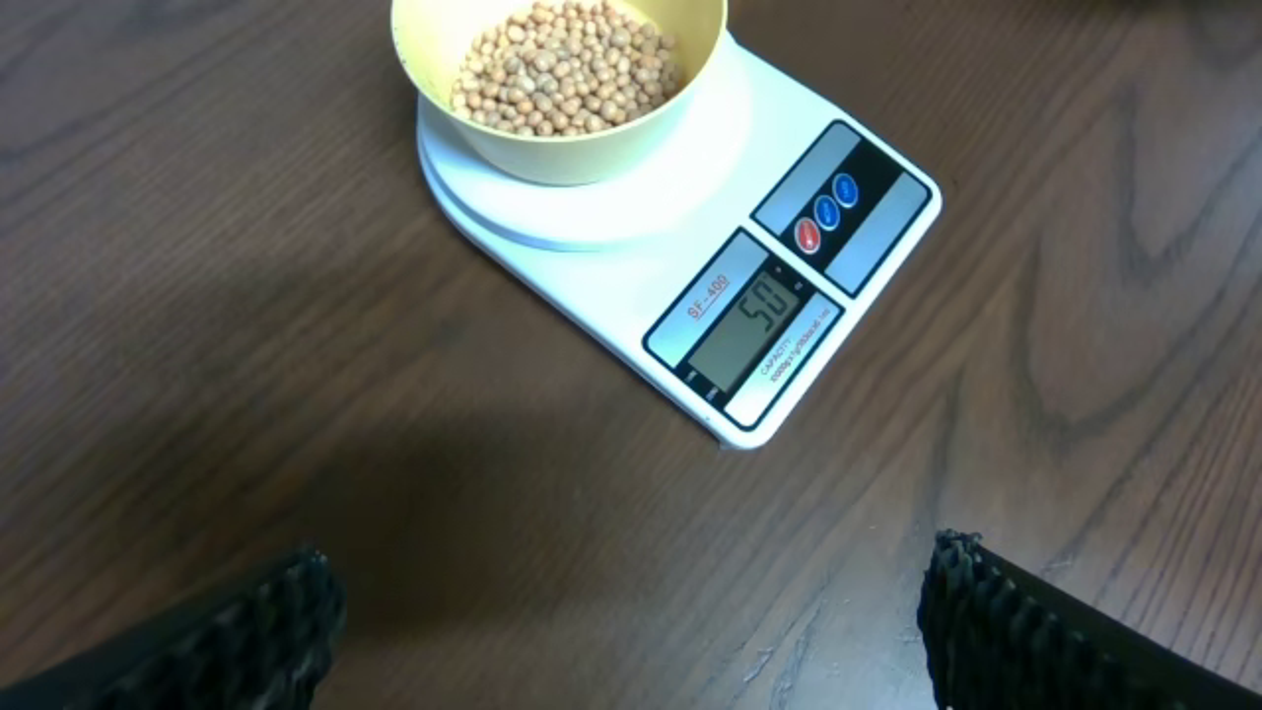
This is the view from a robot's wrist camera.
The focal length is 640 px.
the display width across ... 1.9 centimeters
deeper object, the scale vs the bowl ... the scale
the display camera range ... 25.4 centimeters
